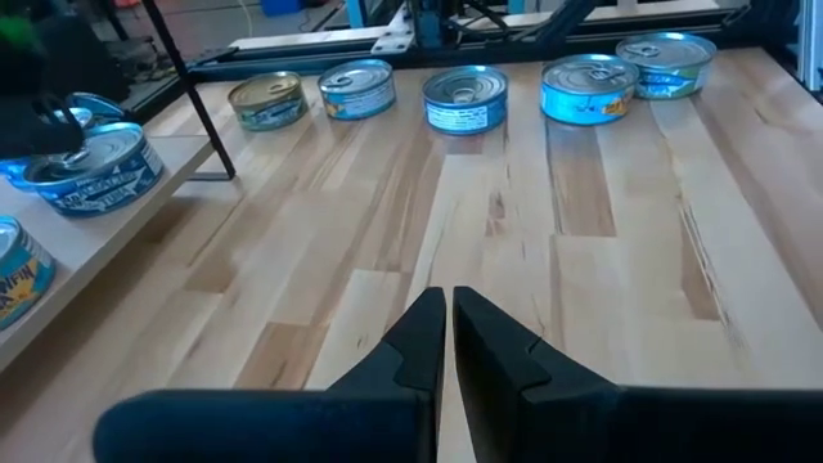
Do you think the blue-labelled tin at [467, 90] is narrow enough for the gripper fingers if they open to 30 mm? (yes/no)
No
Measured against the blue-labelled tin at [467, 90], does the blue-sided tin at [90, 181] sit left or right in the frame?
Left
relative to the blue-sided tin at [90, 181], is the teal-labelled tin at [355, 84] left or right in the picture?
Right
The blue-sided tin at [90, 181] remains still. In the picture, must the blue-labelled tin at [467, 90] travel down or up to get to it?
Down
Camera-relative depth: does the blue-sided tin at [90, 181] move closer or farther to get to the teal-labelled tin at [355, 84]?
Farther
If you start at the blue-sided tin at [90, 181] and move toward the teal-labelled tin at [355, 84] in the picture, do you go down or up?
Up
